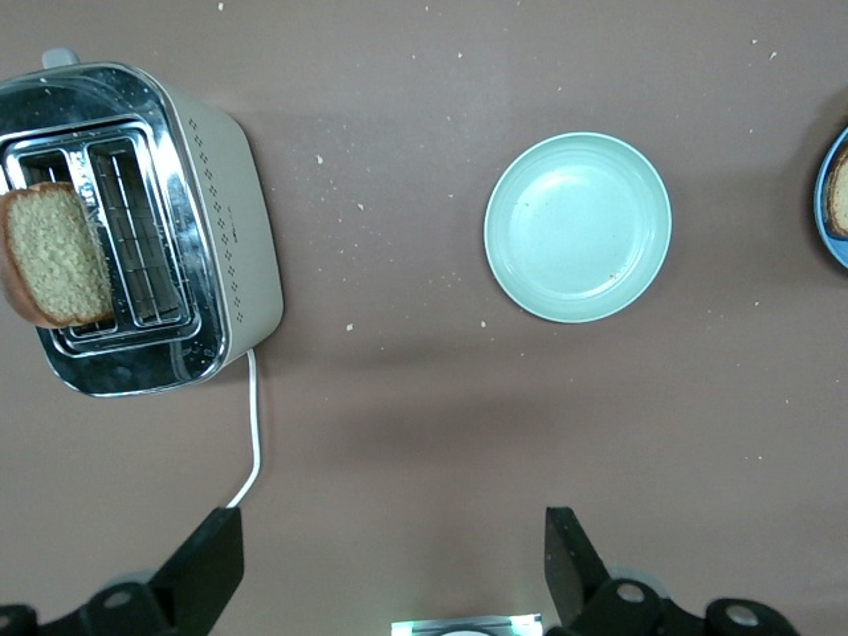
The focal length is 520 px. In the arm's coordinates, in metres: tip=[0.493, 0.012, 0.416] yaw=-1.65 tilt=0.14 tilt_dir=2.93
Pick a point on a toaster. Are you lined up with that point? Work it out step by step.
Toaster: at (160, 168)
Spot straight below the gripper: (426, 294)
Error right in the picture ≈ -0.190 m
Error up in the picture ≈ 0.127 m
Picture right, in the arm's axes = (cos(yaw), sin(yaw)) = (cos(-1.65), sin(-1.65)) = (-0.079, -0.997)
Picture up, in the arm's axes = (-sin(yaw), cos(yaw)) = (0.997, -0.079)
Move = error right * picture right + error up * picture up = -0.190 * (-0.079, -0.997) + 0.127 * (0.997, -0.079) = (0.142, 0.179) m
Target = tip + move = (0.493, 0.012) + (0.142, 0.179) = (0.635, 0.191) m
Length of the move = sqrt(0.142^2 + 0.179^2) = 0.228 m
Lined up (within 0.02 m)? 0.228 >= 0.02, so no
